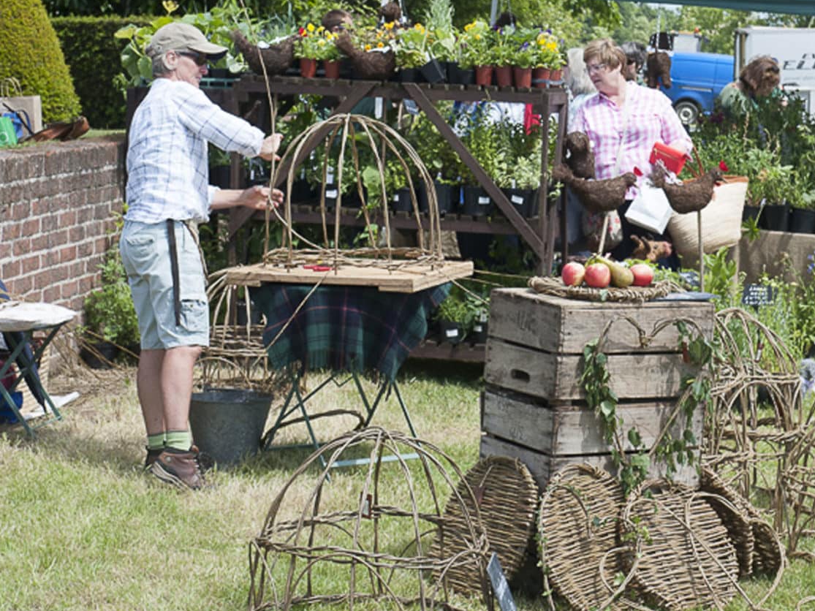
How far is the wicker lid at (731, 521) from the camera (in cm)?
440.2
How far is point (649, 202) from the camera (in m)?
7.068
